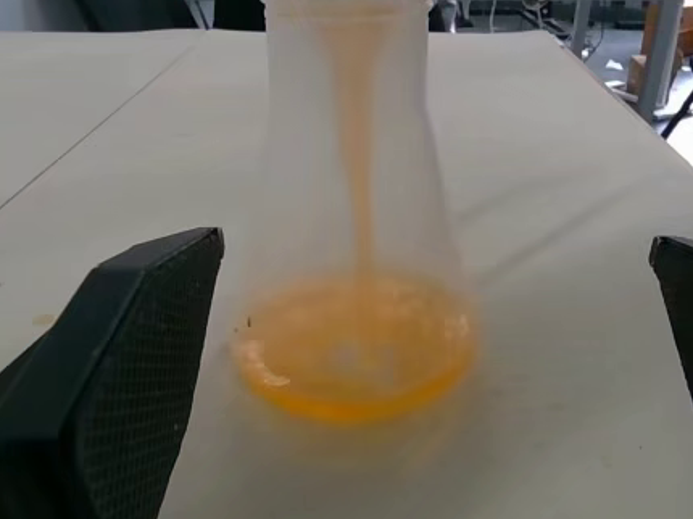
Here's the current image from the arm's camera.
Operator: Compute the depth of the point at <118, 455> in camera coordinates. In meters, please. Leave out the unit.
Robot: 0.068
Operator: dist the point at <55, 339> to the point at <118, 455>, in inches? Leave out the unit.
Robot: 0.5
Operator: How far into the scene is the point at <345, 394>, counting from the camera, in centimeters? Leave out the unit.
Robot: 21.0
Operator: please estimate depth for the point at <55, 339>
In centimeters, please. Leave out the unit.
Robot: 6.7
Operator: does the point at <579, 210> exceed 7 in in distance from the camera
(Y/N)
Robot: Y
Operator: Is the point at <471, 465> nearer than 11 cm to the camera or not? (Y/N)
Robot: N
